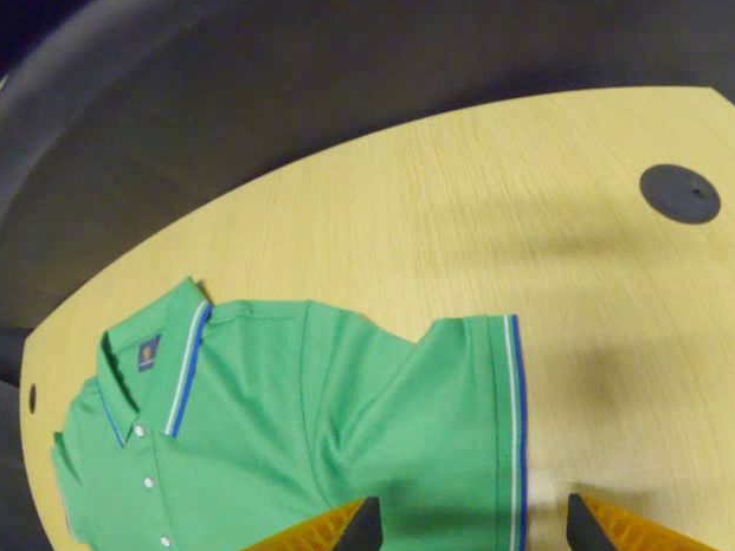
the shirt seen at 262,409 depth value (inches) ... 8
viewer distance to point 439,135 (inches) ... 11
point 395,304 depth value (inches) ... 8
point 452,235 z distance from camera (inches) ... 9
camera range gap point 176,344 over point 387,302 (inches) ... 2
distance from the shirt seen at 262,409 to point 502,227 (inches) ... 7
sensor-to-point 502,227 distance (inches) ... 8
